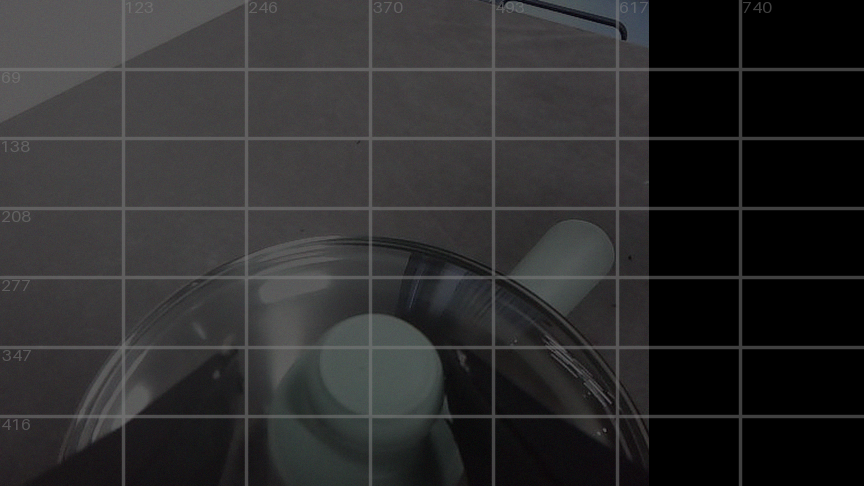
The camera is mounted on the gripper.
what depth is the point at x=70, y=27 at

Looks like 519mm.

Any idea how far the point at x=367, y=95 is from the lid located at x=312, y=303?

About 395mm apart.

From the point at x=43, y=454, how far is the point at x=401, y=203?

Just about 293mm.

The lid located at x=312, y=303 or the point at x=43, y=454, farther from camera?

The point at x=43, y=454 is more distant.

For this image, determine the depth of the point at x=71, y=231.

Roughly 403mm from the viewpoint.

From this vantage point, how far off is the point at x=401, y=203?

I'd say 427mm.

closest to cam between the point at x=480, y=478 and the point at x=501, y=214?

The point at x=480, y=478 sits closer.

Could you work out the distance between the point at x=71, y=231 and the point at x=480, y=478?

379mm or so.

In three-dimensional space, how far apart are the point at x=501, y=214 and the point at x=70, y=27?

It's about 445mm.

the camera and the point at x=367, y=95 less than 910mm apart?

Yes.

